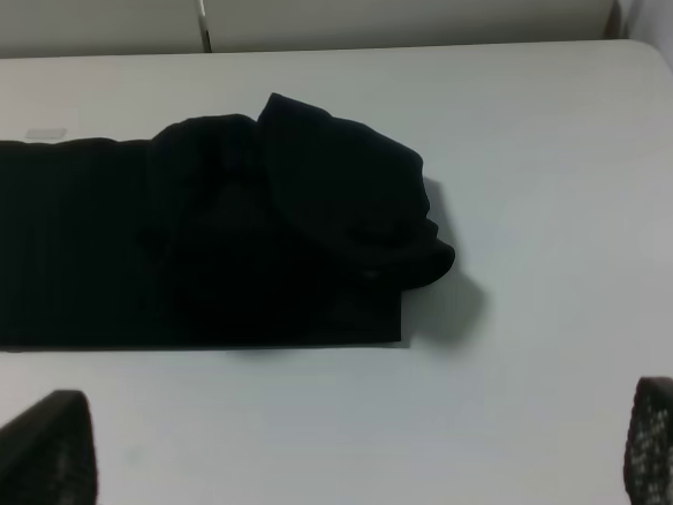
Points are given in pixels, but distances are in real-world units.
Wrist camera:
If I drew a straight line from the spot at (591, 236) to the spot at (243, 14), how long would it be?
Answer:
36.9 cm
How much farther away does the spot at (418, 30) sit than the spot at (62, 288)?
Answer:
20.9 cm
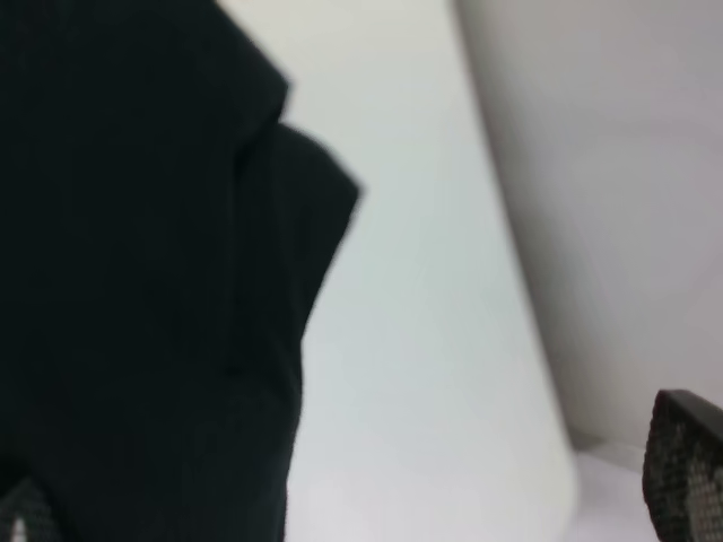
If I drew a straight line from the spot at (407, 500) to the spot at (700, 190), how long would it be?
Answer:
22.1 cm
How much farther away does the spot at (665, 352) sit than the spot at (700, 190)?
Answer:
6.9 cm
